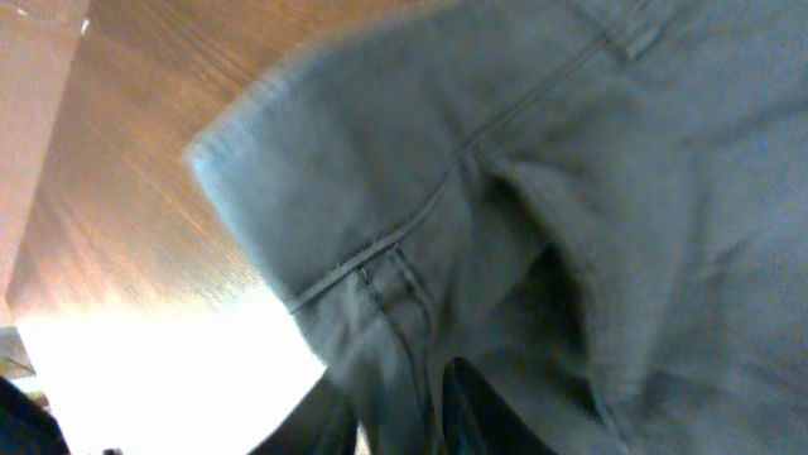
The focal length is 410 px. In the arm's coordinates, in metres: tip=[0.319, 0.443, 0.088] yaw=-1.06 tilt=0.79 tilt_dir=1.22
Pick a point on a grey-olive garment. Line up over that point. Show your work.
Grey-olive garment: pixel (518, 144)
Spot straight below the gripper: (522, 336)
Error right in the image ~ 0.001 m
Error up in the image ~ 0.083 m
Image right, in the arm's axes = (cos(yaw), sin(yaw)) = (cos(-1.06), sin(-1.06)) = (0.489, -0.872)
Image up, in the arm's axes = (-sin(yaw), cos(yaw)) = (0.872, 0.489)
Move = error right * image right + error up * image up = 0.001 * (0.489, -0.872) + 0.083 * (0.872, 0.489) = (0.073, 0.040) m
New position = tip + move = (0.319, 0.443) + (0.073, 0.040) = (0.392, 0.483) m
Distance to move = sqrt(0.073**2 + 0.040**2) = 0.083 m
Already lined up (within 0.02 m)? 0.083 >= 0.02, so no
